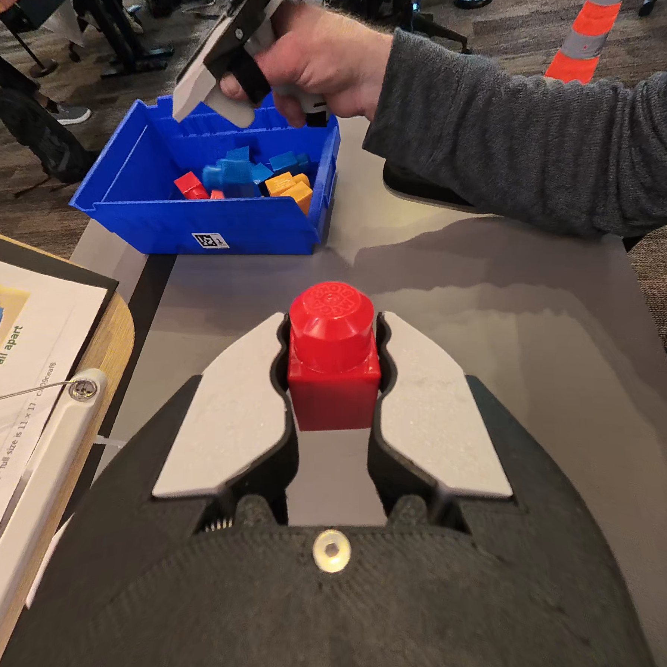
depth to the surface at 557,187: 29.4 cm
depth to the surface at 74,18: 229.5 cm
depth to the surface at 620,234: 32.0 cm
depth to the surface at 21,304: 16.6 cm
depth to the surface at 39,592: 4.6 cm
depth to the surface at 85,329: 17.4 cm
